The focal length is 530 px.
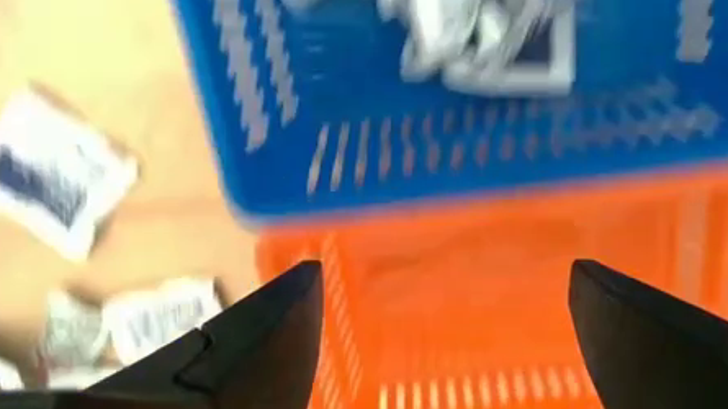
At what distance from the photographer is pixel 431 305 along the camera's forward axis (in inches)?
8.29

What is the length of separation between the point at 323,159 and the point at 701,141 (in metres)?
0.10

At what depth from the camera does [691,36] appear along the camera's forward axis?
155 mm

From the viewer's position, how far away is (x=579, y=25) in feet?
0.54

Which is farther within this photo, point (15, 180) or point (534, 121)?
point (15, 180)

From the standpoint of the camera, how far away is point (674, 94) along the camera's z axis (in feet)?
0.51

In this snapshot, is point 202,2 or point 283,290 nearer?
point 283,290

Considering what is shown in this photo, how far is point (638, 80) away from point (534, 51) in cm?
3.7

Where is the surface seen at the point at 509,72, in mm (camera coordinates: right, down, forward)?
(47, -42, 167)

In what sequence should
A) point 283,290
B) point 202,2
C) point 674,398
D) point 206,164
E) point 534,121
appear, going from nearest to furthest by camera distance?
point 674,398, point 283,290, point 202,2, point 534,121, point 206,164

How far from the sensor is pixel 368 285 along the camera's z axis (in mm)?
209

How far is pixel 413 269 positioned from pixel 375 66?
78mm

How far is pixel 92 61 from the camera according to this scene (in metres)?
0.18

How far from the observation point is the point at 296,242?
5.91 inches

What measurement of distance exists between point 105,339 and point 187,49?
154 mm

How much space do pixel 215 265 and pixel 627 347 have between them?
0.17 metres

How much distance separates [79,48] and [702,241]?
22.3 cm

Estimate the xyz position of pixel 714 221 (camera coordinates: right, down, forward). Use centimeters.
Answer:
(11.6, 0.6, 16.8)

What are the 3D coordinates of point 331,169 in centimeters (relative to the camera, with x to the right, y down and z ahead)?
(-0.9, -1.0, 15.6)

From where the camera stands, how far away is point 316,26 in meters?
0.17

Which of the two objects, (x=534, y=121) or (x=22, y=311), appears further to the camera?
(x=22, y=311)

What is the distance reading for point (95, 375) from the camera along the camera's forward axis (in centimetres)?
23.5

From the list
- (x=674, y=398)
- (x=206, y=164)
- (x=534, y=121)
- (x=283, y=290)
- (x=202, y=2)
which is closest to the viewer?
(x=674, y=398)
